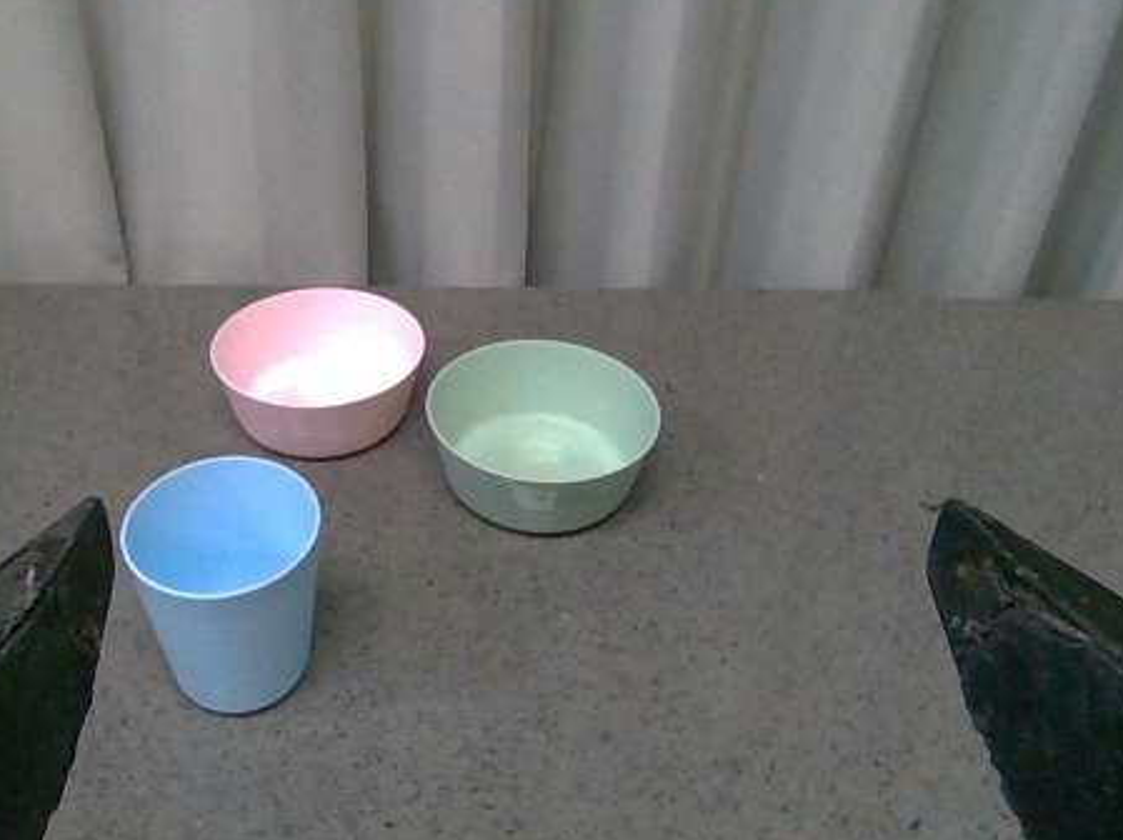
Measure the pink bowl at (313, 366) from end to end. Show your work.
Real size ≈ 11.3 cm
Edge pixels: (216, 372), (413, 372)
Apparent size = 413 - 216 = 197 px
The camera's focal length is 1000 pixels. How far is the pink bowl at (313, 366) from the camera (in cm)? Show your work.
Depth = focal length · real size / apparent size = 1000 · 11.3 / 197 = 57.4 cm
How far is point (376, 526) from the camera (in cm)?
50.2
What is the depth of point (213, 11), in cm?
61.3
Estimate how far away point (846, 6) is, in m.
0.64
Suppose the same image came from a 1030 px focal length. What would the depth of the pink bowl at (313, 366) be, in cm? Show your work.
Depth = focal length · real size / apparent size = 1030 · 11.3 / 197 = 59.1 cm
